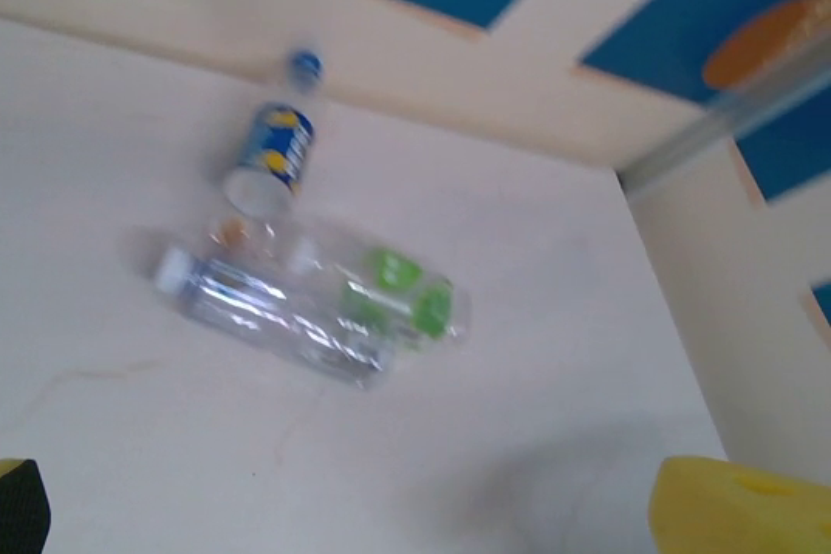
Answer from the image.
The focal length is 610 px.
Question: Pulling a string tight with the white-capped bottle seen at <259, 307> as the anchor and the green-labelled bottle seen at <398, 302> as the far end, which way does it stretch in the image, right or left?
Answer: right

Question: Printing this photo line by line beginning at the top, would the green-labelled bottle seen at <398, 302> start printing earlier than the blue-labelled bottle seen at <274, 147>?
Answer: no

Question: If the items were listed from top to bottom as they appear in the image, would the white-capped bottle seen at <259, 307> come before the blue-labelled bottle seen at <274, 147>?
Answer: no

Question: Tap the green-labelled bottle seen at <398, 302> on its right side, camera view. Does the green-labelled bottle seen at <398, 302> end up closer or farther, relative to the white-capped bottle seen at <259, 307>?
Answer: closer

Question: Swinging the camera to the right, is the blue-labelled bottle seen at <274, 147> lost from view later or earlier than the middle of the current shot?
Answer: earlier

